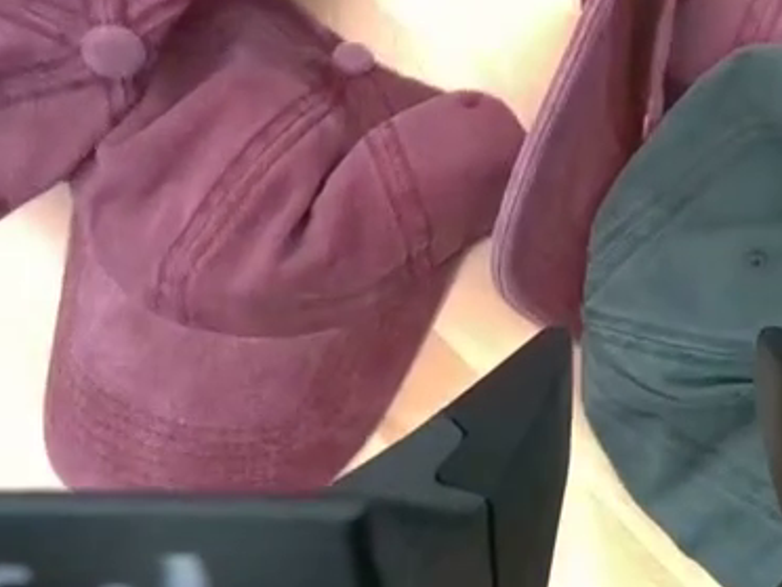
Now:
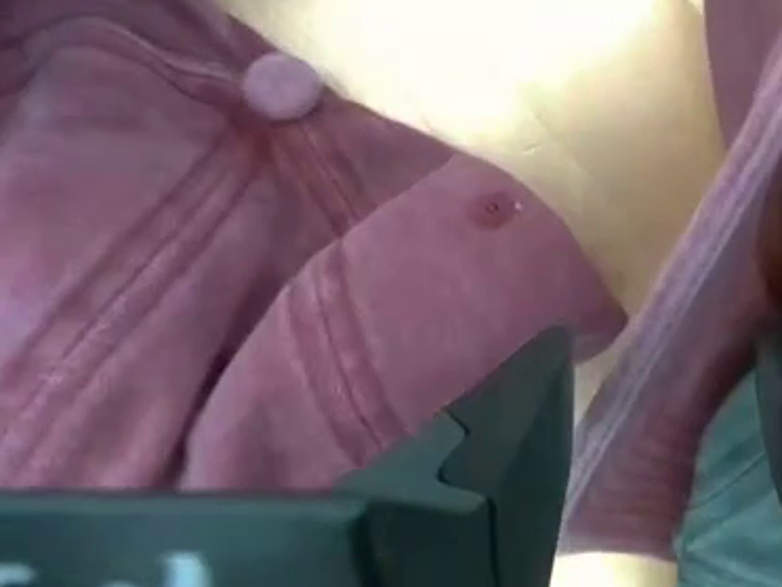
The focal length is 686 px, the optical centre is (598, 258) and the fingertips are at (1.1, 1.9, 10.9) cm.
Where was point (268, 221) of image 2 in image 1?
[344, 123]
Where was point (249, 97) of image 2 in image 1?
[334, 63]
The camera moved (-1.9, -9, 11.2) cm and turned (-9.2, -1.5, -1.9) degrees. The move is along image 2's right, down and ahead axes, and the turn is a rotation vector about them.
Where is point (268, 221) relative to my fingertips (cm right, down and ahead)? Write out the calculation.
Match in image 1: (344, 123)
Lens distortion: small
Without the rotation = (344, 123) rotated by (9.2, 1.5, 1.9) degrees = (359, -3)
Parallax in y = -3 - 221 = -224 px
Pixels from centre = -3 - 258 = -261 px
Depth = (focal length * move down - pixels from centre * move ahead) / parallax = (686 * (-9) - (-261) * 11.2) / (-224) = (-6174 - (-2923.2)) / (-224) = -3250.8 / (-224) = 14.5 cm
Right of the camera = (x - centre x) * depth / focal length = (268 - 598) * 14.5 / 686 = -7.0 cm
Down from the camera = (y - centre y) * depth / focal length = (221 - 258) * 14.5 / 686 = -0.8 cm
From the fingertips = (right, down, depth) - fingertips = (-7.0, -0.8, 14.5) - (1.1, 1.9, 10.9) = (-8.1, -2.7, 3.6) cm
Between the fingers? no
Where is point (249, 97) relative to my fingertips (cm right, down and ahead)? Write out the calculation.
Match in image 1: (334, 63)
Lens distortion: small
Without the rotation = (334, 63) rotated by (9.2, 1.5, 1.9) degrees = (347, -69)
Parallax in y = -69 - 97 = -166 px
Pixels from centre = -69 - 258 = -327 px
Depth = (focal length * move down - pixels from centre * move ahead) / parallax = (686 * (-9) - (-327) * 11.2) / (-166) = (-6174 - (-3662.4)) / (-166) = -2511.6 / (-166) = 15.1 cm
Right of the camera = (x - centre x) * depth / focal length = (249 - 598) * 15.1 / 686 = -7.7 cm
Down from the camera = (y - centre y) * depth / focal length = (97 - 258) * 15.1 / 686 = -3.5 cm
From the fingertips = (right, down, depth) - fingertips = (-7.7, -3.5, 15.1) - (1.1, 1.9, 10.9) = (-8.8, -5.4, 4.2) cm
Between the fingers? no
